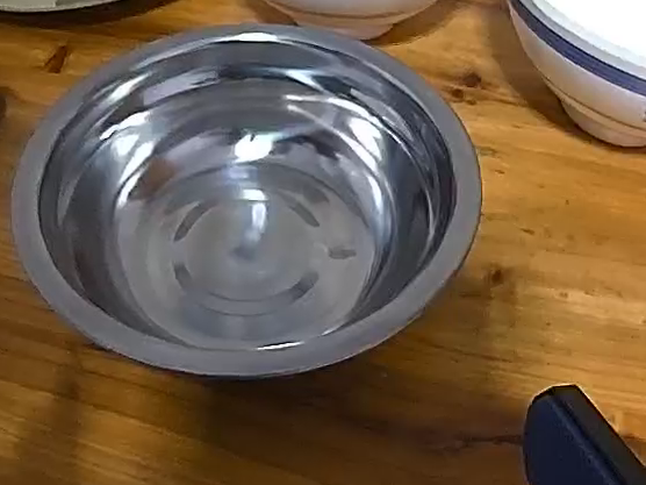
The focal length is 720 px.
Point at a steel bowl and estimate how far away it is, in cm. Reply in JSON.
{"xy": [243, 200], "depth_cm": 23.4}
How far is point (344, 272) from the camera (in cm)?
20.9
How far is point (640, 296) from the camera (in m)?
0.20
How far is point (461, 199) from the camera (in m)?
0.18
